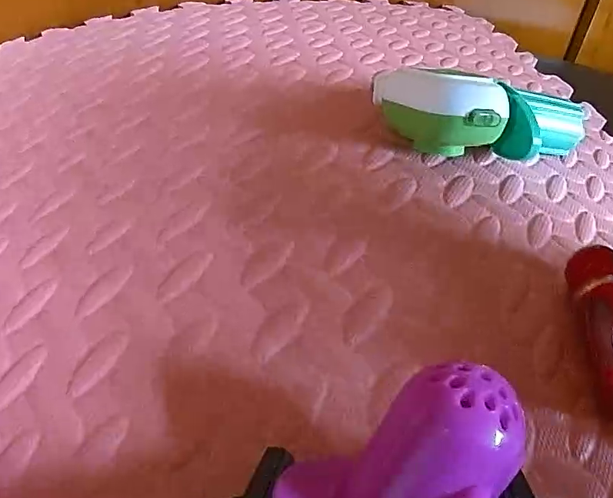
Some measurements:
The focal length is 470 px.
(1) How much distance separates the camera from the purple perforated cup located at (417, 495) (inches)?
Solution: 3.1 inches
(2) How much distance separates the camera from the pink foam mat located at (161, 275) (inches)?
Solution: 6.8 inches
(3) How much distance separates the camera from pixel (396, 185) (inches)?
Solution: 8.5 inches
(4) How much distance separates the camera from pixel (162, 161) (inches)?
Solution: 8.7 inches
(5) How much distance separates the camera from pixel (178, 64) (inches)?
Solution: 11.9 inches
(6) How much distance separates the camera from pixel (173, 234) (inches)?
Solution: 7.4 inches
